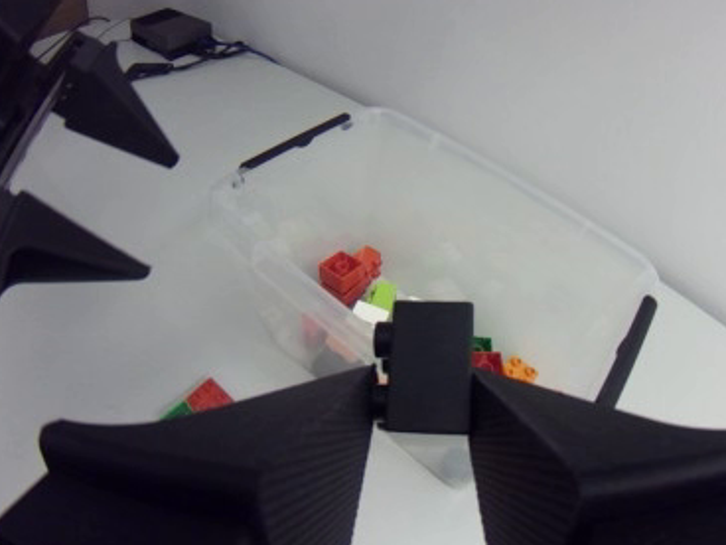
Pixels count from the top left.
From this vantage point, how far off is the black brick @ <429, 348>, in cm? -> 10.0 cm.
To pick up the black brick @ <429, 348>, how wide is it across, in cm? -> 2.0 cm.
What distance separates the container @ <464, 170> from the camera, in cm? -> 35.8 cm.
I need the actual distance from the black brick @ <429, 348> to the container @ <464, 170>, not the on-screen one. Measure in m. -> 0.275 m.
